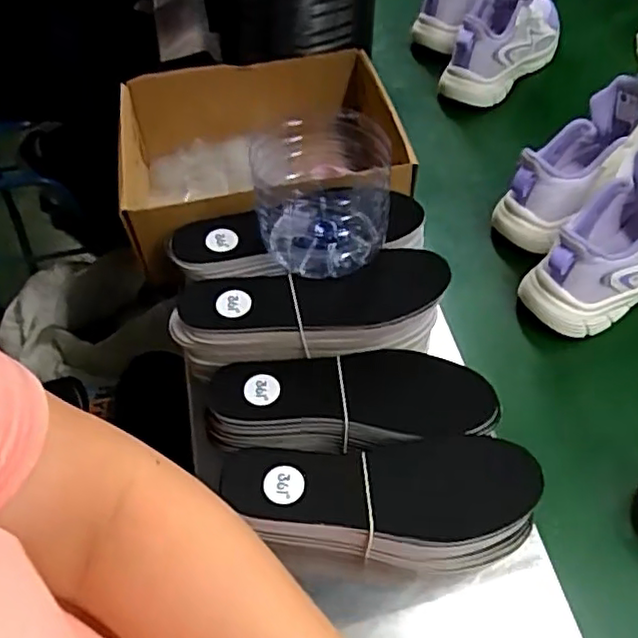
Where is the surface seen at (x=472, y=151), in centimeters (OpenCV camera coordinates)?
(19.1, -20.8, 79.5)

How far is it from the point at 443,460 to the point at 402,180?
0.870ft

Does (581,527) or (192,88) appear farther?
(192,88)

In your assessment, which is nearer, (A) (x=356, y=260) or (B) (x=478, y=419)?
(B) (x=478, y=419)

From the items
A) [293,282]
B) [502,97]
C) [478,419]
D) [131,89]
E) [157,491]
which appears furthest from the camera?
[502,97]

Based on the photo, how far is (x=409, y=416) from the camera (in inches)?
18.35

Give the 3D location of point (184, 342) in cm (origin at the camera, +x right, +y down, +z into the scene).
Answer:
(-10.5, 1.8, 49.7)

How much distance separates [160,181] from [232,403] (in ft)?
1.136

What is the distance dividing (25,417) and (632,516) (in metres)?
0.452

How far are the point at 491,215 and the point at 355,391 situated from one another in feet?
1.028

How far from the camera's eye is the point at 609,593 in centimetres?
46.6

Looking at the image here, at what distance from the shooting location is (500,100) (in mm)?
848

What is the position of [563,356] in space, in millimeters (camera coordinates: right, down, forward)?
(226, 35, 591)

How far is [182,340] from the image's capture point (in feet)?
1.630

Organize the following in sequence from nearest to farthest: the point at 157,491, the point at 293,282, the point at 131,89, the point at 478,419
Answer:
the point at 157,491 → the point at 478,419 → the point at 293,282 → the point at 131,89

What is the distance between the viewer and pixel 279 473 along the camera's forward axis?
1.436 ft

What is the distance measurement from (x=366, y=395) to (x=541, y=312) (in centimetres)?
21.4

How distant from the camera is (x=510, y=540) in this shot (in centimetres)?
42.7

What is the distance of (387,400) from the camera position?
477 mm

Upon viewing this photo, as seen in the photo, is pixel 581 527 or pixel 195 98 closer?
pixel 581 527

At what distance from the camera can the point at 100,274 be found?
156.7 cm

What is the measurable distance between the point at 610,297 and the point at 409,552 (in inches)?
12.01

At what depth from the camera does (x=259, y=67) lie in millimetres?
687
